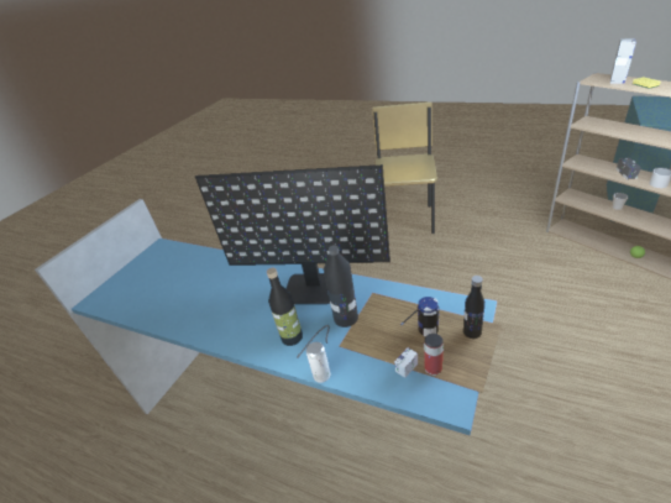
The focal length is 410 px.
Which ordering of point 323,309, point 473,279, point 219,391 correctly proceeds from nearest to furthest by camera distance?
point 473,279 < point 323,309 < point 219,391

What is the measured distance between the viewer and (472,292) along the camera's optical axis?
3.943 ft

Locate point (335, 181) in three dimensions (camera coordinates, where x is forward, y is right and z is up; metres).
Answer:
(1.289, 0.001, 0.221)

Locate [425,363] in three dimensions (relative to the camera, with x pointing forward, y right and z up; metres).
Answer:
(1.205, 0.268, -0.333)

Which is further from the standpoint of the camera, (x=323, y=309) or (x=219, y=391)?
(x=219, y=391)

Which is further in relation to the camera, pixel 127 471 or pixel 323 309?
pixel 127 471

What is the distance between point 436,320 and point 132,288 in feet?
4.167

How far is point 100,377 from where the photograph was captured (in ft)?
7.938

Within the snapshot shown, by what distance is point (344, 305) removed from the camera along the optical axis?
1.355 meters

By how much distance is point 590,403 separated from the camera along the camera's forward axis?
6.057ft

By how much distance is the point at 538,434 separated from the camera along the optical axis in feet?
5.822

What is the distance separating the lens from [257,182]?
133.4 cm

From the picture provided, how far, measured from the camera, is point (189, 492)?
182.0cm

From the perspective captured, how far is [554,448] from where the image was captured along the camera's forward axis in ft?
5.640

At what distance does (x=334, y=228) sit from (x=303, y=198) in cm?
14.8

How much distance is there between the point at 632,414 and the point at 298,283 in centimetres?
159.8

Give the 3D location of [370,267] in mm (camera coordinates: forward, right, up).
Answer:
(2848, 243, -111)

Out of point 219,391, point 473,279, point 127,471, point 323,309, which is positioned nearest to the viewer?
point 473,279

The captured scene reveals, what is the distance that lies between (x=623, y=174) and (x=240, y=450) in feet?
8.493

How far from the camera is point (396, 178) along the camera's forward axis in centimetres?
285.5

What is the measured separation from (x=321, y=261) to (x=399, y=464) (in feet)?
3.225

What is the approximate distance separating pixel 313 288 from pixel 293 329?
26.9 centimetres
